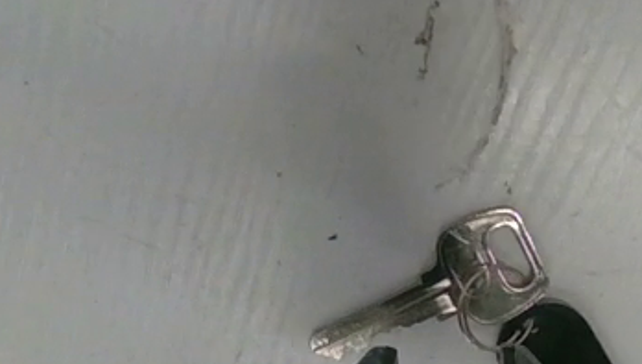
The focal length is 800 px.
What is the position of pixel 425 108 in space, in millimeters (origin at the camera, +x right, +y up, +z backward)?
(21, 15, -159)

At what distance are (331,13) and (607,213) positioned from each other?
0.07m

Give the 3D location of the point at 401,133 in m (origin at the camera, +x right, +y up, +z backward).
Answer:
(0.017, 0.009, -0.161)

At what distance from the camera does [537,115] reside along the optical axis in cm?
15.8

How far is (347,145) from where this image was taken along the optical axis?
0.16m

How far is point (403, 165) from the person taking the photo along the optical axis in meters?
0.16

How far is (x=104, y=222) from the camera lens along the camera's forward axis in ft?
0.55

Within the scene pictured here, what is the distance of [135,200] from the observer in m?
0.17

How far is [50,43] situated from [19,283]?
49 millimetres

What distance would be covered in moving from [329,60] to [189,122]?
30 millimetres

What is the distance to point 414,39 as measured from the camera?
156mm

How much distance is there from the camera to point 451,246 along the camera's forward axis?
0.17 meters

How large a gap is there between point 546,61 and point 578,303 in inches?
2.10

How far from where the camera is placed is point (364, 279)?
6.65 inches

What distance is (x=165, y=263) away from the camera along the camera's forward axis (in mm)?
170

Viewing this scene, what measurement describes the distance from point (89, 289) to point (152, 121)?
3.8cm

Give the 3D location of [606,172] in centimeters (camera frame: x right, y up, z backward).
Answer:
(6.0, 0.2, -16.0)
